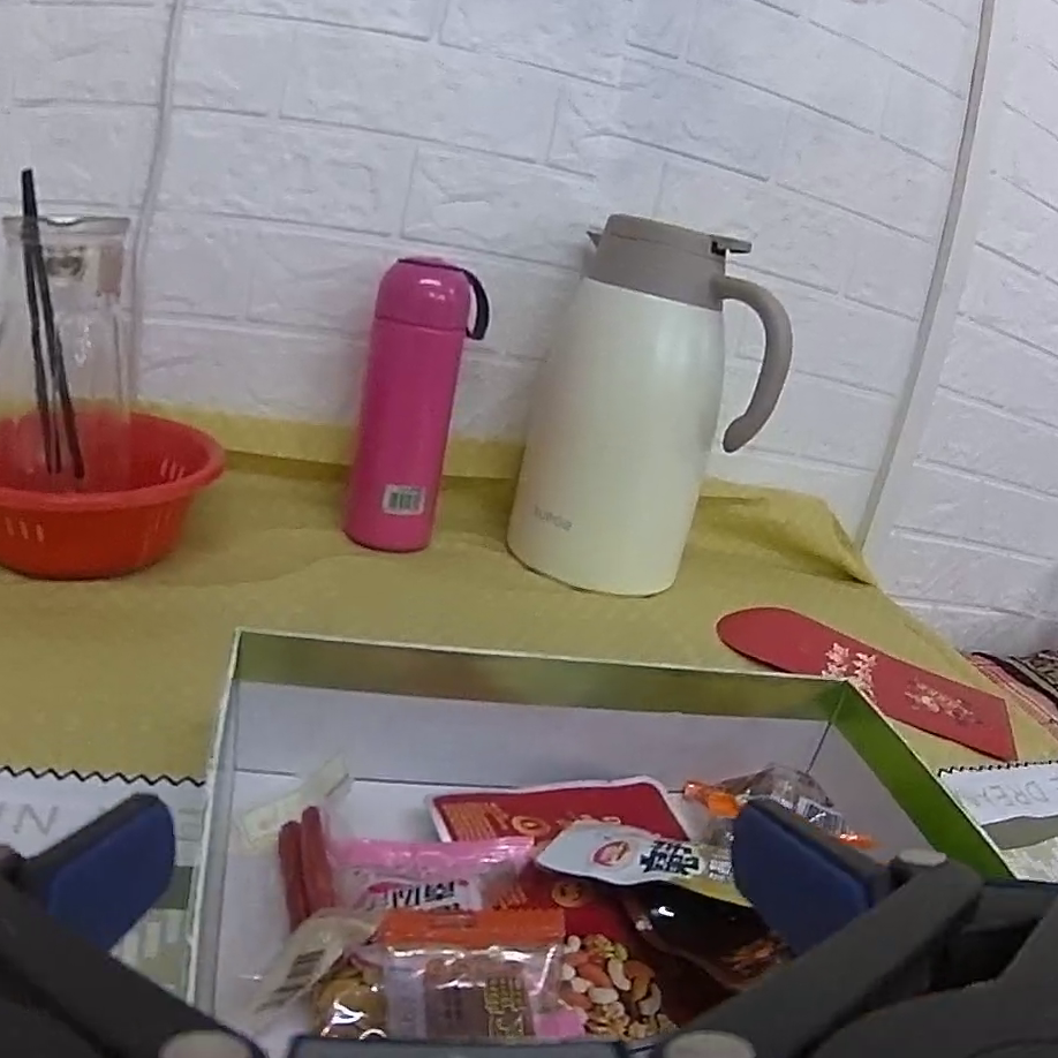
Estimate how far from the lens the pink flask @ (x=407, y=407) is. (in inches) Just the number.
22.2

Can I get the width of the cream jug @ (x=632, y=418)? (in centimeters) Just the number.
15.2

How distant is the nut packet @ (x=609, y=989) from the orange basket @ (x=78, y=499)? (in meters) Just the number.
0.355

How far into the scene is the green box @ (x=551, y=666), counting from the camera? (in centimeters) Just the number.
34.7

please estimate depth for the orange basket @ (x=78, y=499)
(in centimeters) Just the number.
42.7

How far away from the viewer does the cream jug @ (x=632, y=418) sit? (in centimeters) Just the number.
55.9

